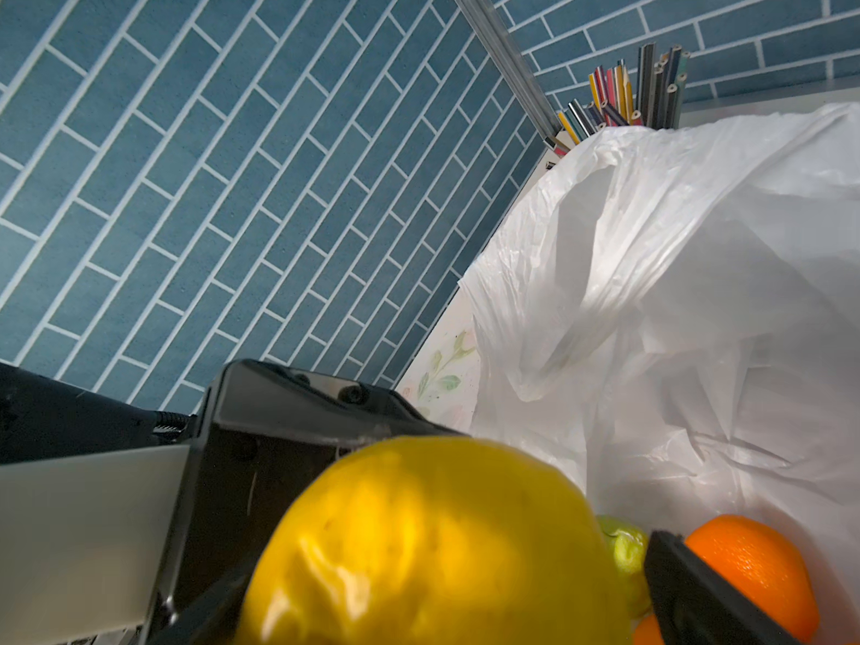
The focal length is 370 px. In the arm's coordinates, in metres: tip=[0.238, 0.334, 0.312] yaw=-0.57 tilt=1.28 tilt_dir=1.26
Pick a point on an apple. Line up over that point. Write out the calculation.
Apple: pixel (426, 550)
Where the gripper would land: (723, 636)
Offset right in the image ≈ 0.018 m, ignoring height (the point only appears left of the landing spot because of the viewpoint)
Offset up in the image ≈ -0.008 m, ignoring height (the point only appears above the landing spot because of the viewpoint)
Image right, in the arm's axes = (cos(yaw), sin(yaw)) = (cos(-0.57), sin(-0.57)) = (0.842, -0.540)
Image up, in the arm's axes = (-sin(yaw), cos(yaw)) = (0.540, 0.842)
Move = offset right × image right + offset up × image up = 0.018 × (0.842, -0.540) + (-0.008) × (0.540, 0.842) = (0.011, -0.016) m
Target = tip + move = (0.238, 0.334) + (0.011, -0.016) = (0.249, 0.318) m
Distance to move = √(0.011² + (-0.016)²) = 0.019 m
Lined up to begin with (within 0.02 m)? 0.019 < 0.02, so yes
